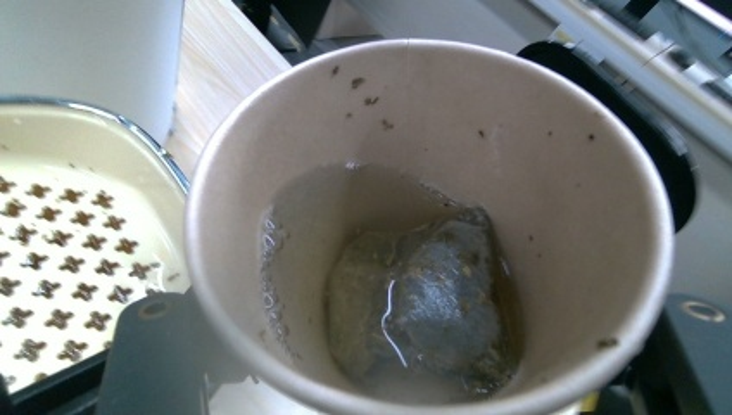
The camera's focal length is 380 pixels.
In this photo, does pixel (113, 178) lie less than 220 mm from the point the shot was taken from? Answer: yep
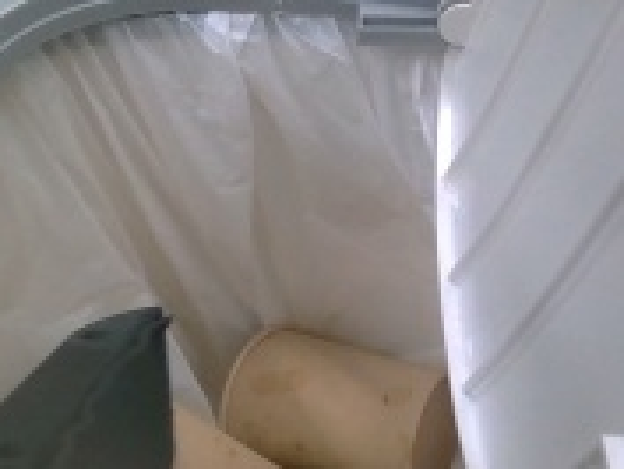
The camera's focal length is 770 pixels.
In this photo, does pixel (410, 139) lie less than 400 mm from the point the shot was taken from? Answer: yep
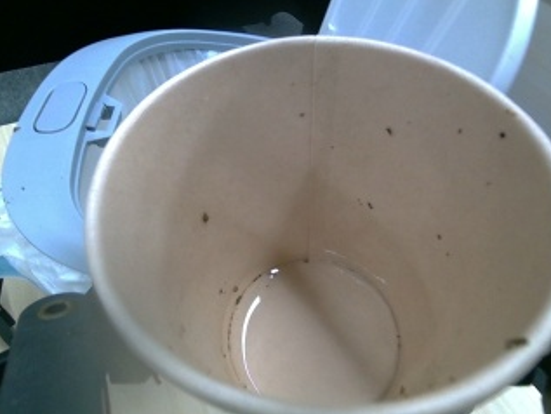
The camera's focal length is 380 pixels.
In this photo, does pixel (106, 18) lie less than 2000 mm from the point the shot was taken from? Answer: yep
